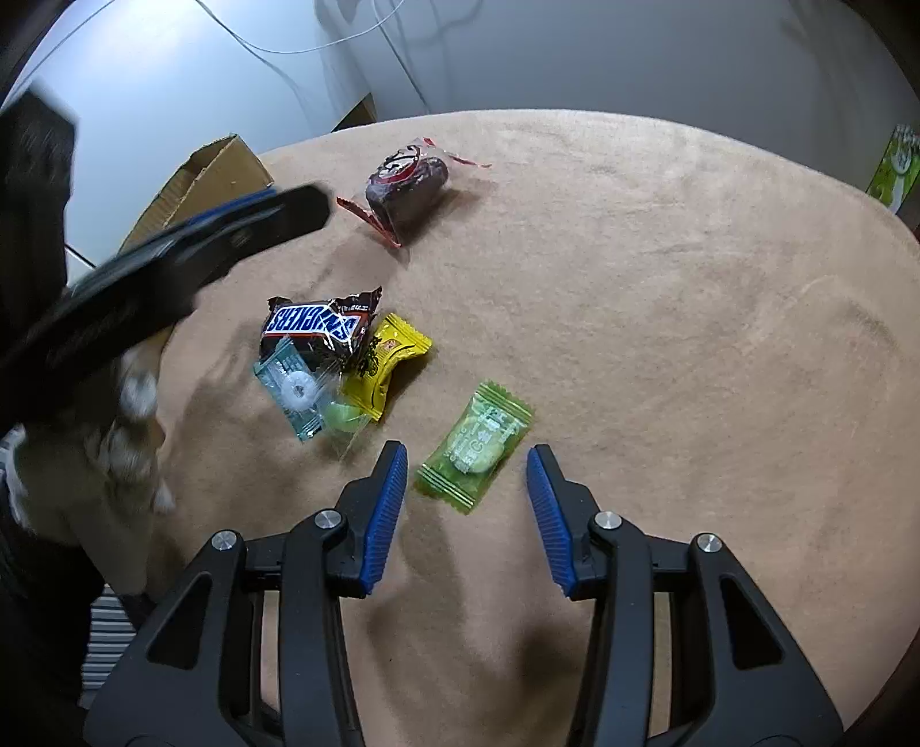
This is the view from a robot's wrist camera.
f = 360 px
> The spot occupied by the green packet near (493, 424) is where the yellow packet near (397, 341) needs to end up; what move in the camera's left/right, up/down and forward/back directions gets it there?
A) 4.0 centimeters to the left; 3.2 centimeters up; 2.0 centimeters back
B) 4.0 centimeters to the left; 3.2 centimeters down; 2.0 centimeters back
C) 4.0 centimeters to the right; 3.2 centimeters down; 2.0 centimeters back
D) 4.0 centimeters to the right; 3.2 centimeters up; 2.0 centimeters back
C
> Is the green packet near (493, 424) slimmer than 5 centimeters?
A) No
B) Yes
B
